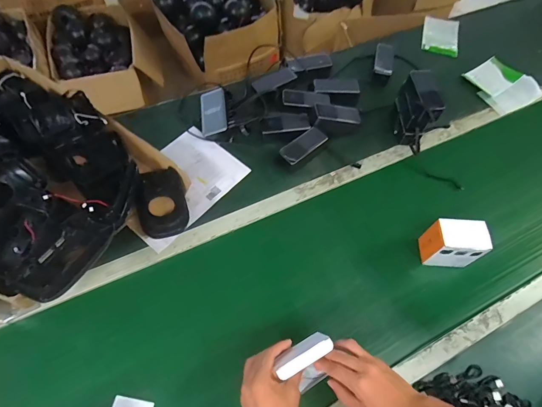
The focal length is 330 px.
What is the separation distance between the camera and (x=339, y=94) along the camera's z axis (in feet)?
2.99

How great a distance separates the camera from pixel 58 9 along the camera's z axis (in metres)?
1.67

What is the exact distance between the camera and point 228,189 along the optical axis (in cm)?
81.7

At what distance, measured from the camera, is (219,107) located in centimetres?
84.7

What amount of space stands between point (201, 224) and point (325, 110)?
0.41 meters

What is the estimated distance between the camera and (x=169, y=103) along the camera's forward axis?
0.91 meters

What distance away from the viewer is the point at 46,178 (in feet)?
2.25

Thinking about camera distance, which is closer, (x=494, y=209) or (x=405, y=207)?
(x=405, y=207)

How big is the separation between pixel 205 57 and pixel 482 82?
119.3cm

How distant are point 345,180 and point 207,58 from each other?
112.6 cm

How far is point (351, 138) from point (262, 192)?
0.955 feet

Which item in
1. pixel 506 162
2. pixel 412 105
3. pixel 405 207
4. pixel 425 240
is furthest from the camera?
pixel 506 162

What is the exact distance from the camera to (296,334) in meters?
0.74

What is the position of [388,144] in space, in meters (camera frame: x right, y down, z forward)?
(0.318, -0.159, 0.887)

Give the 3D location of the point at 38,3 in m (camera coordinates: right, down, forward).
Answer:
(-1.125, -0.970, 1.682)

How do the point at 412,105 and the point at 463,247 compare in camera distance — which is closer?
the point at 463,247

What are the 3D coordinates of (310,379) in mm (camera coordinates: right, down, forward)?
(66, 288, 545)

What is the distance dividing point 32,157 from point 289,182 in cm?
53.8

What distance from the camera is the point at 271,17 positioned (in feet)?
5.36

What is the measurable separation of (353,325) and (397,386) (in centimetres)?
22.4

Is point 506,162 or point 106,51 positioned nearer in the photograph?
point 506,162

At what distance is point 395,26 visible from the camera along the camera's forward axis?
4.731 feet

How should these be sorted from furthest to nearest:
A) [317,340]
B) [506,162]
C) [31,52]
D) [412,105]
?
[31,52] → [506,162] → [412,105] → [317,340]
